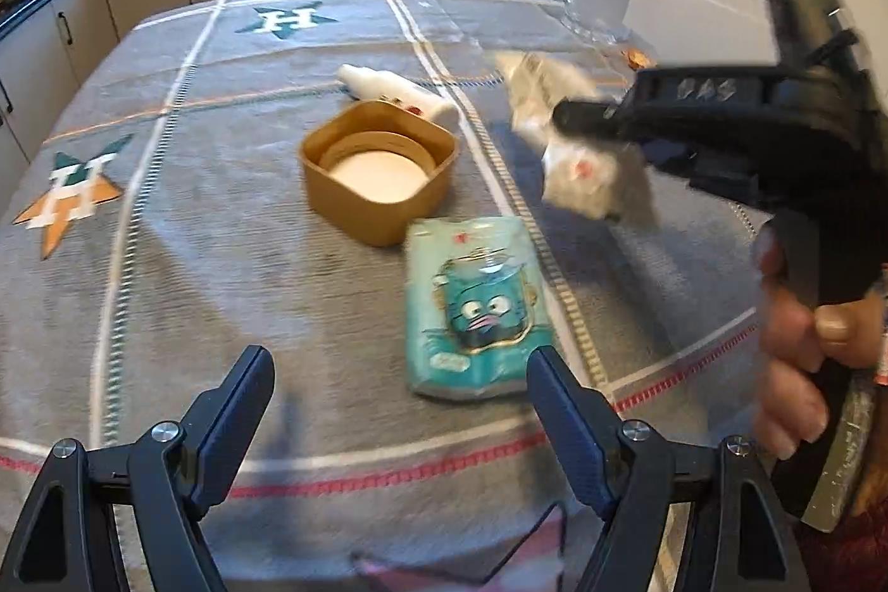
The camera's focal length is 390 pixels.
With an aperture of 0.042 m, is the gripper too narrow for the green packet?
yes
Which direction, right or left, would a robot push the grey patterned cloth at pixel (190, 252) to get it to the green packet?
right
